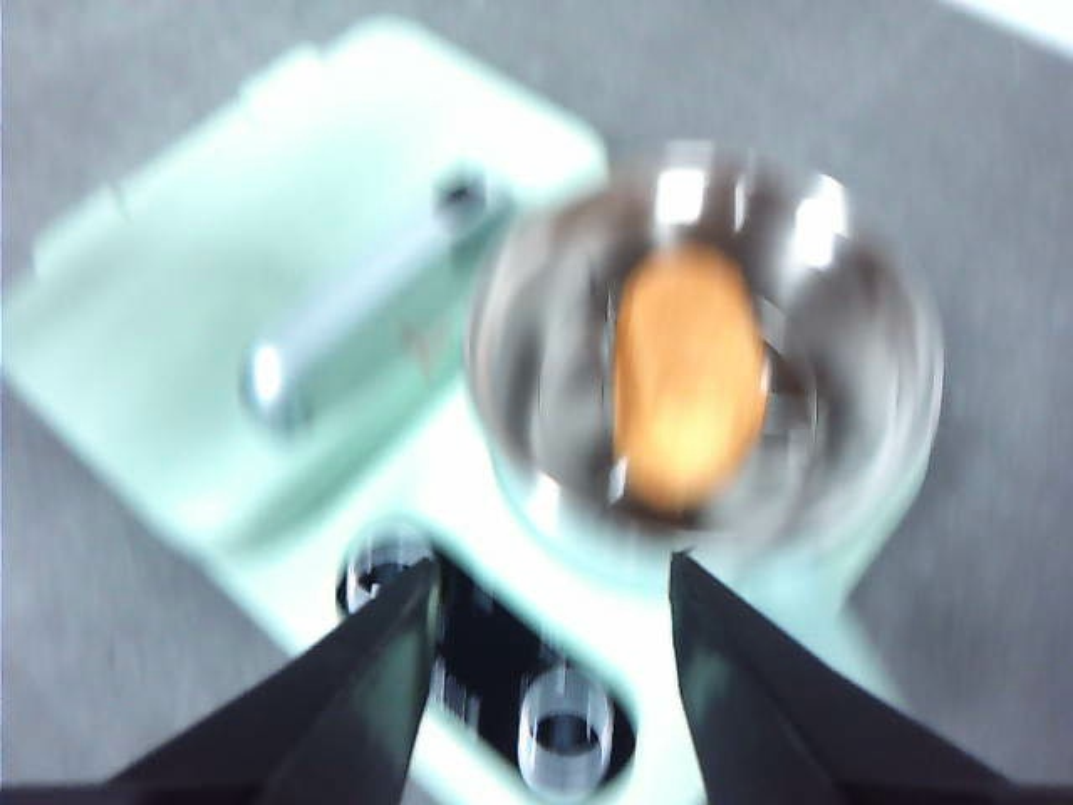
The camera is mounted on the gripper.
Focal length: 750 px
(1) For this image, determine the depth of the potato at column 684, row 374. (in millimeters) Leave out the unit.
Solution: 250
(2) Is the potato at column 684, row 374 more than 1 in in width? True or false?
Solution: True.
